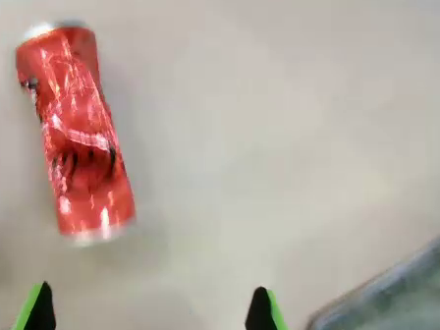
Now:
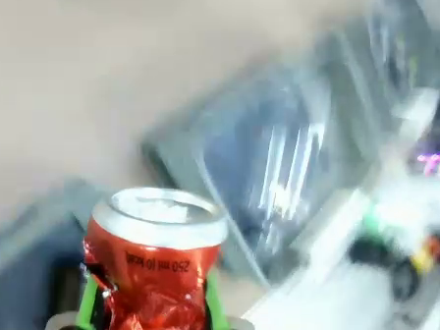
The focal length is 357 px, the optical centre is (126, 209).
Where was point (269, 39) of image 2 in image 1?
out of view
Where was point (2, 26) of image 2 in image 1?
[222, 122]
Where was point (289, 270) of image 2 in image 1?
out of view
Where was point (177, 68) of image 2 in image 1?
[379, 249]
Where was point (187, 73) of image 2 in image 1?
[384, 257]
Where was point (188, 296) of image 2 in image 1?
moved
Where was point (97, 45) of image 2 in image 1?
[322, 198]
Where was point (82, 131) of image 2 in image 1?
hidden
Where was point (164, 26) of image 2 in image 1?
[390, 192]
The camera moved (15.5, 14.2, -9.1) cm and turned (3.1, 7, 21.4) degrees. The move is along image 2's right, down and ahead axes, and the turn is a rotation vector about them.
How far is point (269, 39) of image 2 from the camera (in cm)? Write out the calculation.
Match in image 1: out of view, so can't triangulate
Depth by eye: about 45.3 cm
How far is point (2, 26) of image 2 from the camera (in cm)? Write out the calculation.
Match in image 1: (222, 122)
Lens distortion: too large to triangulate
Depth by eye: about 35.1 cm
